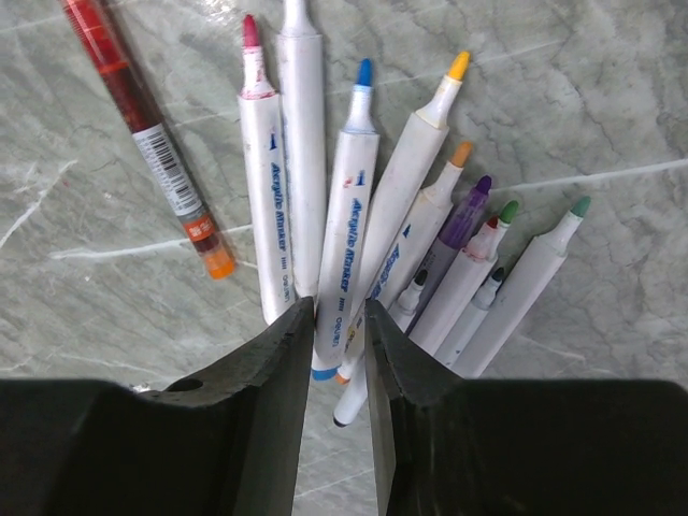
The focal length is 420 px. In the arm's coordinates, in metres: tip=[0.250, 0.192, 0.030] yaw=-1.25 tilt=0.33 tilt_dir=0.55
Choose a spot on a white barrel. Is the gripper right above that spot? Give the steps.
White barrel: at (261, 123)
Spot straight below the gripper: (337, 303)
Offset right in the image ≈ -0.023 m
Offset up in the image ≈ 0.061 m
Image right, in the arm's axes = (cos(yaw), sin(yaw)) = (cos(-1.25), sin(-1.25)) = (0.315, -0.949)
Image up, in the arm's axes = (-sin(yaw), cos(yaw)) = (0.949, 0.315)
Move = offset right × image right + offset up × image up = -0.023 × (0.315, -0.949) + 0.061 × (0.949, 0.315) = (0.051, 0.041) m
Target = tip + move = (0.250, 0.192) + (0.051, 0.041) = (0.301, 0.233) m
Distance to move = √(0.051² + 0.041²) = 0.065 m
Lined up (within 0.02 m)? 0.065 ≥ 0.02, so no
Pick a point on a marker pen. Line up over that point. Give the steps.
Marker pen: at (543, 257)
Spot straight below the gripper: (337, 303)
Offset right in the image ≈ 0.070 m
Offset up in the image ≈ 0.017 m
Image right, in the arm's axes = (cos(yaw), sin(yaw)) = (cos(-1.25), sin(-1.25)) = (0.315, -0.949)
Image up, in the arm's axes = (-sin(yaw), cos(yaw)) = (0.949, 0.315)
Move = offset right × image right + offset up × image up = 0.070 × (0.315, -0.949) + 0.017 × (0.949, 0.315) = (0.038, -0.061) m
Target = tip + move = (0.250, 0.192) + (0.038, -0.061) = (0.288, 0.131) m
Distance to move = √(0.038² + (-0.061)²) = 0.072 m
Lined up before the move (within 0.02 m)? 0.072 ≥ 0.02, so no
